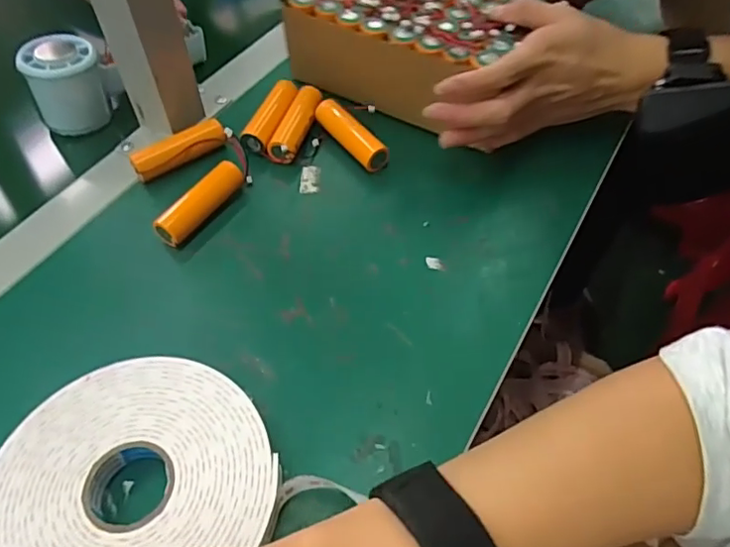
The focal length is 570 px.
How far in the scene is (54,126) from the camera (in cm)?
46.4

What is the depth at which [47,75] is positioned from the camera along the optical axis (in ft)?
1.397

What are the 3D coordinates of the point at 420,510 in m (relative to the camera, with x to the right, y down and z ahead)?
(0.018, 0.080, 0.190)

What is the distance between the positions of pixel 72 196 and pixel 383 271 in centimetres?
23.5

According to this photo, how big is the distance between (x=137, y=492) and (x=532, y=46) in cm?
36.8

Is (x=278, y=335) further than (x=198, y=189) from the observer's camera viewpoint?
No

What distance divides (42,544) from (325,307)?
0.190 meters

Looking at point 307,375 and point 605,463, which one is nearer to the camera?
point 605,463

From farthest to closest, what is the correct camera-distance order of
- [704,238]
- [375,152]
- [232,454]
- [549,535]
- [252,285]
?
[704,238]
[375,152]
[252,285]
[232,454]
[549,535]

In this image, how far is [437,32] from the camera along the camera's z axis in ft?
1.378

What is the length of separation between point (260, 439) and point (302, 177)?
8.27 inches

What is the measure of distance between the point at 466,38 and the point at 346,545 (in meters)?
0.358

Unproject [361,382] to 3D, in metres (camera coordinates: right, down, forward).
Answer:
(-0.002, 0.064, 0.332)

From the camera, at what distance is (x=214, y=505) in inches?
10.69

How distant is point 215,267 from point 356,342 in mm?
112

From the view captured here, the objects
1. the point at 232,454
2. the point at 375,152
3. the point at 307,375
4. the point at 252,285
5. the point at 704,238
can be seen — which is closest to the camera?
the point at 232,454

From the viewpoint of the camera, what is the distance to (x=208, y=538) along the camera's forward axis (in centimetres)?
26.2

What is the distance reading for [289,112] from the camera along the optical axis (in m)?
0.447

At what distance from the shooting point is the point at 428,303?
365mm

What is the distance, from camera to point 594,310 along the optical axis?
45.25 inches

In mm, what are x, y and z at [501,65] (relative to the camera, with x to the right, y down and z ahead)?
(92, -139, 381)

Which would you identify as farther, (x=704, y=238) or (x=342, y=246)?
(x=704, y=238)

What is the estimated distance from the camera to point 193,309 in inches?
14.62
